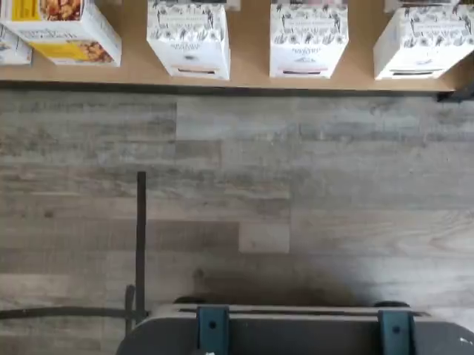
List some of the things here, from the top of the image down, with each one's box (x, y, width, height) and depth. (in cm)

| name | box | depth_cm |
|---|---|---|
| white cardboard box | [147, 0, 83, 80] | 70.7 |
| white yellow food box | [0, 0, 121, 67] | 73.5 |
| white cardboard box | [270, 4, 79, 74] | 70.0 |
| white cardboard box | [373, 5, 101, 75] | 69.3 |
| white cardboard box | [0, 24, 32, 41] | 84.7 |

